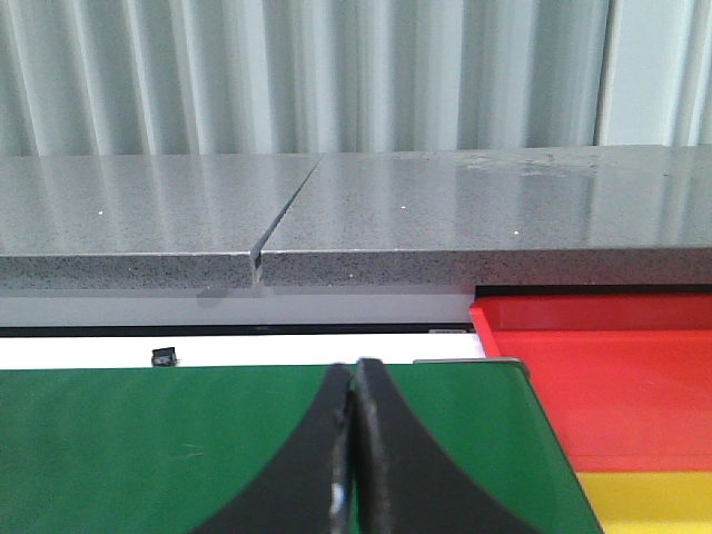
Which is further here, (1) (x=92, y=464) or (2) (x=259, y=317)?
(2) (x=259, y=317)

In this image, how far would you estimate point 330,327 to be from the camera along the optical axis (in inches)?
22.84

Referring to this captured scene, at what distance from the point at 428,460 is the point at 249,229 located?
0.550 metres

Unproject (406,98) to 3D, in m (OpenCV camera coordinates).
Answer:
(0.108, -0.311, 1.094)

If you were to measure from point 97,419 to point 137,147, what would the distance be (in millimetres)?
938

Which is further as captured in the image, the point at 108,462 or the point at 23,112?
the point at 23,112

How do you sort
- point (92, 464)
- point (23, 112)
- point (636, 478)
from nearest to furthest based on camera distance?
point (92, 464)
point (636, 478)
point (23, 112)

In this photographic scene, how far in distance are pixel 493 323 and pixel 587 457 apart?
8.65 inches

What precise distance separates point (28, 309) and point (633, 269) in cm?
61.6

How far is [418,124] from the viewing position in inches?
43.22

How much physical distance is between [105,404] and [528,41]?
95.7 centimetres

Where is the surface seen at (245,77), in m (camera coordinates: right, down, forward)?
(-0.211, -0.349, 1.084)

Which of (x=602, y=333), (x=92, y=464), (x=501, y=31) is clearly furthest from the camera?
(x=501, y=31)

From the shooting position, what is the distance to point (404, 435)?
83 millimetres

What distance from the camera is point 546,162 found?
929mm

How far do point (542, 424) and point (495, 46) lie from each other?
88.6 cm

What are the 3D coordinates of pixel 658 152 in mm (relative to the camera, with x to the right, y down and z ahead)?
(544, -180, 984)

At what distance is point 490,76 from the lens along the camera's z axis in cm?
106.2

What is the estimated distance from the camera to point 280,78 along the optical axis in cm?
109.2

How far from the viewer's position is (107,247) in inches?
22.23

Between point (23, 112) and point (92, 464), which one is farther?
point (23, 112)

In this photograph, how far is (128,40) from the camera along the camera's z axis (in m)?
1.073

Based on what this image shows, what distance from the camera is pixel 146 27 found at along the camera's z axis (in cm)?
106.6
